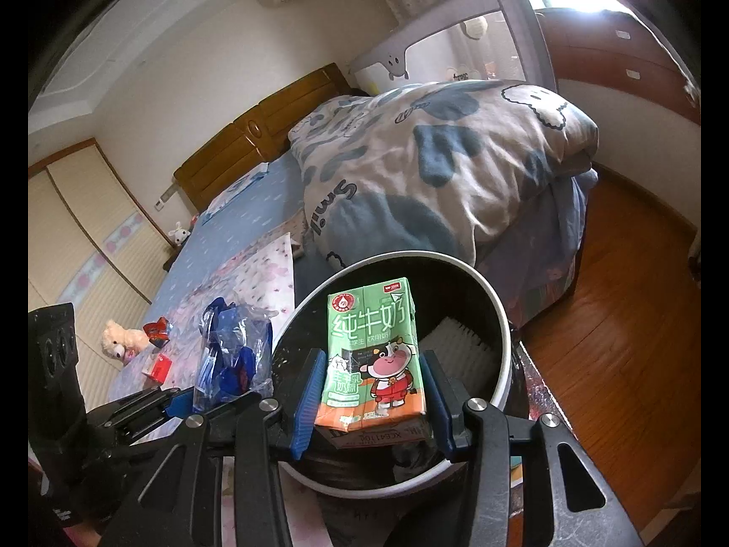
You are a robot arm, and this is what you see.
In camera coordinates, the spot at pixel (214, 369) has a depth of 12.6 centimeters.
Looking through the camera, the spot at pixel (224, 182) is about 192.9 centimeters away.
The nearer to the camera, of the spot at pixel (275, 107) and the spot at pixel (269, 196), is the spot at pixel (269, 196).
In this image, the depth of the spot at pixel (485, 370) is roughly 19.3 centimeters.
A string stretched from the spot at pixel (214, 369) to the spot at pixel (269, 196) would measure 110.0 centimeters.
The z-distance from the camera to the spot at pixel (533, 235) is 41.9 centimeters.
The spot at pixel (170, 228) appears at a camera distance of 201.5 centimeters.
